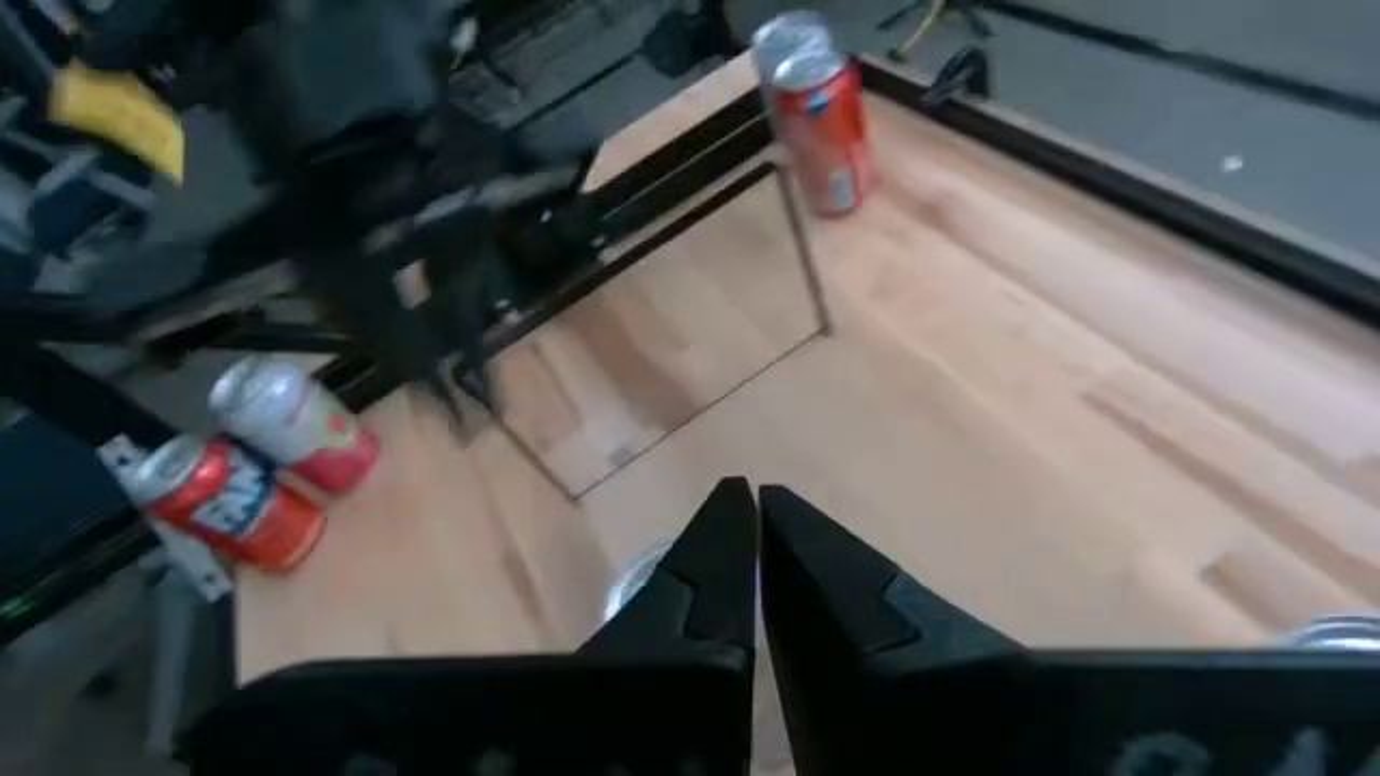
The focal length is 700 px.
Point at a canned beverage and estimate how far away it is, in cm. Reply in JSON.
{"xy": [274, 408], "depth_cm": 51.7}
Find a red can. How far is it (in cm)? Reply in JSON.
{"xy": [816, 82], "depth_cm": 51.6}
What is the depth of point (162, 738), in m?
1.542
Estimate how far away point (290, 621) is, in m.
0.526
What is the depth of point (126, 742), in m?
1.568
